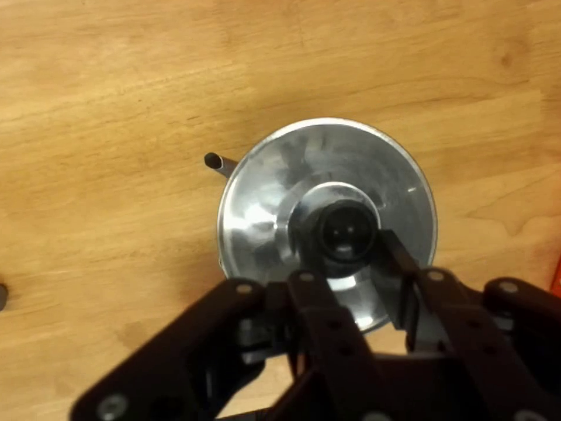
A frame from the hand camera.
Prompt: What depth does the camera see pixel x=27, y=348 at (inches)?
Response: 17.5

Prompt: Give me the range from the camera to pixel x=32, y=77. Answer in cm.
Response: 36.3

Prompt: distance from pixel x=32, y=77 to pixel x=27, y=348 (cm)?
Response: 27.5

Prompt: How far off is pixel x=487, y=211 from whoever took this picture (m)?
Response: 0.445

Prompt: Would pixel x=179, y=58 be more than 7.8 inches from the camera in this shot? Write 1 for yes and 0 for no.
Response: 1

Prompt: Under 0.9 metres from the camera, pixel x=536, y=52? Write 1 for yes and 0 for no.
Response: 1

